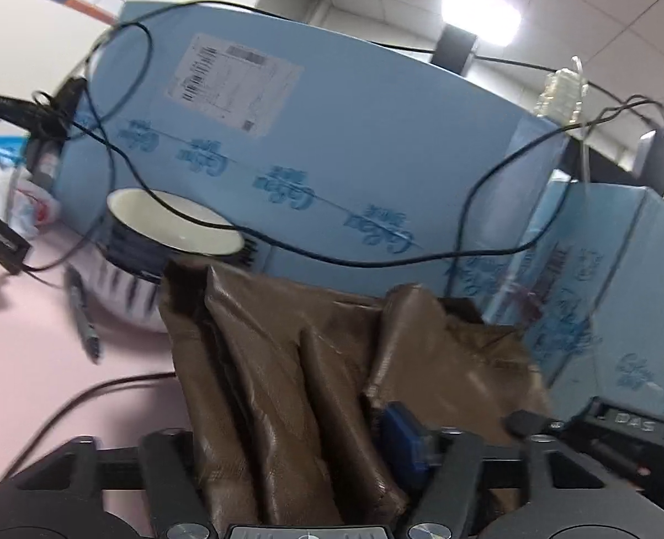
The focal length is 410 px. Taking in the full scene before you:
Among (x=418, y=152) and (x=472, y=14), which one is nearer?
(x=418, y=152)

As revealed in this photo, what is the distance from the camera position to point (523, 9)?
2295mm

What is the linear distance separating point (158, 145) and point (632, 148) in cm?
445.8

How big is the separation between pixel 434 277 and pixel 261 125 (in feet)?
0.646

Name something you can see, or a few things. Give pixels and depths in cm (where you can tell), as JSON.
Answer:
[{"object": "pen", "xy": [83, 314], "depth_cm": 26.4}, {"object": "brown leather garment", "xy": [298, 375]}, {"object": "striped bowl", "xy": [166, 243], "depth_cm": 28.1}]

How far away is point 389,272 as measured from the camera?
0.326 meters

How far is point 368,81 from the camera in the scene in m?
0.317

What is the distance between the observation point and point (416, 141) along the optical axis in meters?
0.312

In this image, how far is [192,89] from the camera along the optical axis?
0.360 metres

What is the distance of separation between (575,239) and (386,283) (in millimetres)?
186

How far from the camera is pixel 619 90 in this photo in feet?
8.118

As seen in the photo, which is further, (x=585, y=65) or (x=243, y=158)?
(x=585, y=65)

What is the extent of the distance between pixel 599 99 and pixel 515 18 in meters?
1.086

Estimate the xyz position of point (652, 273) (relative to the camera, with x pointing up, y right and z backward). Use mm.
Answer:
(6, 277, -276)

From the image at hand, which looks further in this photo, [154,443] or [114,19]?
[114,19]

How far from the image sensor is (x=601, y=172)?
13.07 inches

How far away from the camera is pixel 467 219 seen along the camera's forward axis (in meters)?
0.305

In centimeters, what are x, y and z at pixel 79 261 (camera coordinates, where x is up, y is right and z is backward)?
(1.3, -24.0, -34.1)
